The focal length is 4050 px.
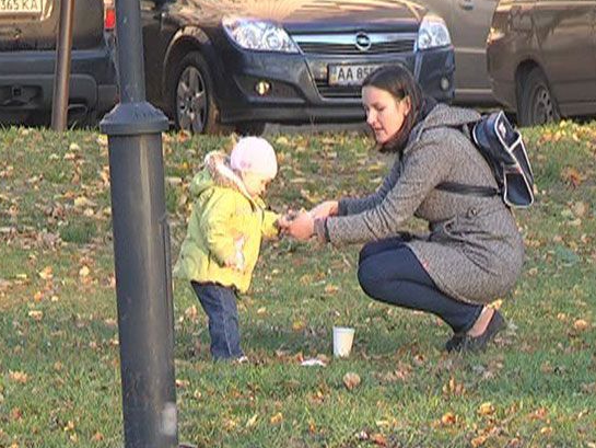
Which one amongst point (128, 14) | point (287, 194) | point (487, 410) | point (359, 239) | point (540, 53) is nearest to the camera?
point (128, 14)

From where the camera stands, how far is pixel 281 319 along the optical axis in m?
18.2

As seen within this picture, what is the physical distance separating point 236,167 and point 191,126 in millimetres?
15794

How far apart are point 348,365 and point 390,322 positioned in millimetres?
2674

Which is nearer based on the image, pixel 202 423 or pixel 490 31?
pixel 202 423

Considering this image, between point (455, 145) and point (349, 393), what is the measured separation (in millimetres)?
1587

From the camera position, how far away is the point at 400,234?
53.3 ft

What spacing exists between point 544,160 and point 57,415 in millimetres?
14455

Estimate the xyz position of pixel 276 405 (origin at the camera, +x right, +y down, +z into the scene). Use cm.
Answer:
(-7, 61, 1355)

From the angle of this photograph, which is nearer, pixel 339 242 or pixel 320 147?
pixel 339 242

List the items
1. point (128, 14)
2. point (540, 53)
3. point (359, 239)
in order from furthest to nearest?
point (540, 53)
point (359, 239)
point (128, 14)

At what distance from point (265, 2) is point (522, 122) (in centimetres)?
447

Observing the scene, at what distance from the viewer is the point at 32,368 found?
610 inches

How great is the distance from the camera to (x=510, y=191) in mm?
15381

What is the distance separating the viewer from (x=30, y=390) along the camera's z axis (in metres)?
14.5

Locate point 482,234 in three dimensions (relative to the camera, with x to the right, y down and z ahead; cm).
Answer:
(71, 4, 1546)

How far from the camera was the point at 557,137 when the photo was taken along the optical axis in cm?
2940

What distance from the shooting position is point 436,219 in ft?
51.5

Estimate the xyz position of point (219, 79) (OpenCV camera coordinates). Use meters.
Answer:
(-0.58, -1.07, 29.92)

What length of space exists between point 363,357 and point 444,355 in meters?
0.33

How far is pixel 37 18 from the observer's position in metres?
31.2

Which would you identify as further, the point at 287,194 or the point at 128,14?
the point at 287,194

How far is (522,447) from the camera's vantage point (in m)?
11.9
